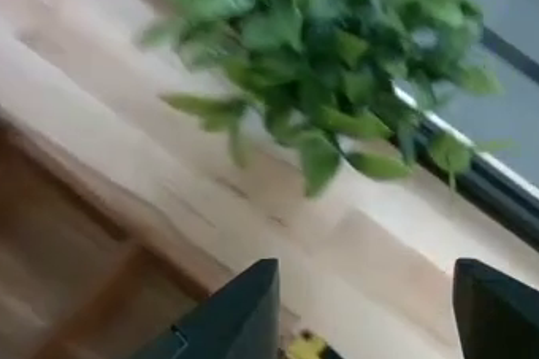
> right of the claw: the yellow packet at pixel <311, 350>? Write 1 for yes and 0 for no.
0
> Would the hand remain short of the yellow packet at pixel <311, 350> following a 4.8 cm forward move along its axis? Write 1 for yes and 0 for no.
1
